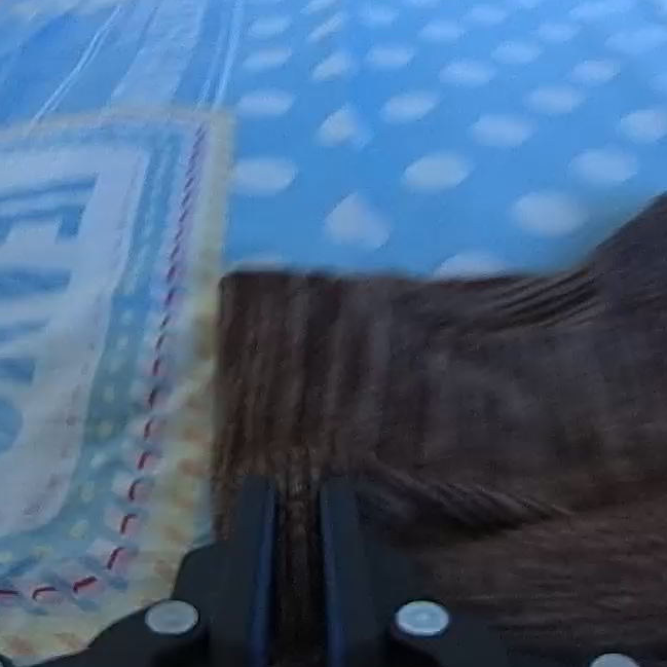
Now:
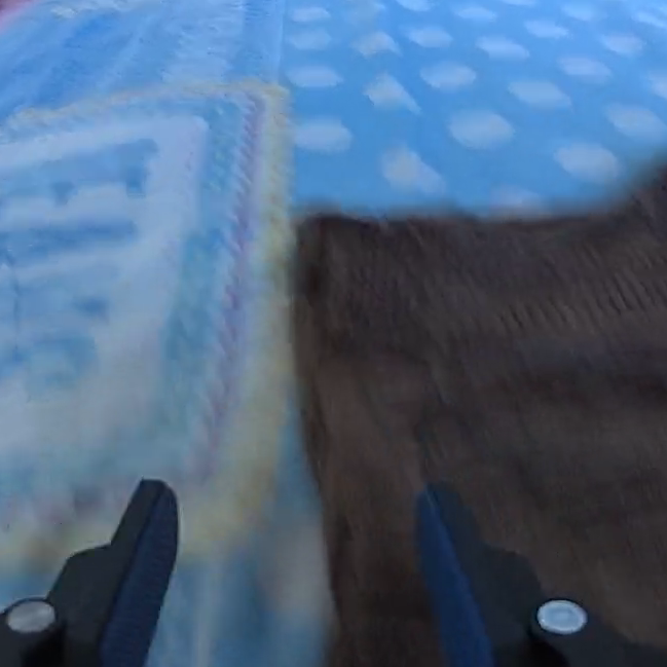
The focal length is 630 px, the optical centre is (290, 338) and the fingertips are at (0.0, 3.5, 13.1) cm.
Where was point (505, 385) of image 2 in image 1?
[429, 481]
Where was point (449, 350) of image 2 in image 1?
[368, 442]
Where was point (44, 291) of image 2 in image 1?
out of view
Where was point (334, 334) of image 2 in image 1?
[251, 417]
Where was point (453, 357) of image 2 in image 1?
[372, 449]
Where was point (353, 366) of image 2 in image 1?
[266, 455]
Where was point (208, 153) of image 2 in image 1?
[145, 192]
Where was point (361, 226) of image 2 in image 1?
[282, 284]
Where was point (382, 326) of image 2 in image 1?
[302, 410]
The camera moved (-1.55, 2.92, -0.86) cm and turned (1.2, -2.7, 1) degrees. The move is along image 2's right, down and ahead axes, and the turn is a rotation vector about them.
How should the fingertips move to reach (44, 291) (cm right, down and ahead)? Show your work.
Match in image 1: out of view, so can't triangulate
Estimated depth ≈ 25.0 cm
Right of the camera ≈ -10.3 cm
Down from the camera ≈ -2.0 cm
From the fingertips = (right, down, depth) - fingertips = (-10.3, -2.0, 25.0) - (0.0, 3.5, 13.1) = (-10.3, -5.5, 11.9) cm
Between the fingers? no
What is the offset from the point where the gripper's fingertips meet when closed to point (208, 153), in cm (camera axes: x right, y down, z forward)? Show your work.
Match in image 1: (145, 192)
Lens distortion: small
Corrected for the turn = (145, 192) rotated by (-1.2, 2.7, -1) degrees = (174, 209)
Shift in y = 209 - 153 = 56 px
Pixels from centre = 209 - 338 = -129 px
Depth = (focal length · move down - pixels from centre · move ahead) / shift = (630 · 2.92 - (-129) · (-0.86)) / 56 = (1839.6 - 110.94) / 56 = 1728.66 / 56 = 30.9 cm
Right of the camera ≈ -4.2 cm
Down from the camera ≈ -9.4 cm
From the fingertips = (right, down, depth) - fingertips = (-4.2, -9.4, 30.9) - (0.0, 3.5, 13.1) = (-4.2, -12.9, 17.8) cm
Between the fingers? no
